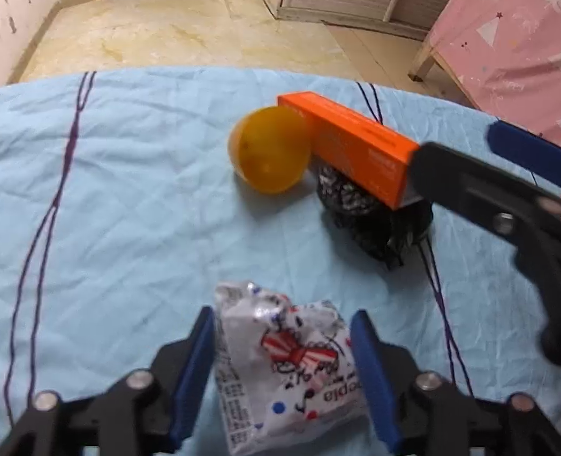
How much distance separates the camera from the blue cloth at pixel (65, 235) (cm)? 13.8
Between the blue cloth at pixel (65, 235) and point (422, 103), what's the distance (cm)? 27.3
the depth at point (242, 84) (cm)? 21.0
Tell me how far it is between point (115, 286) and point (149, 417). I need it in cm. 8.2
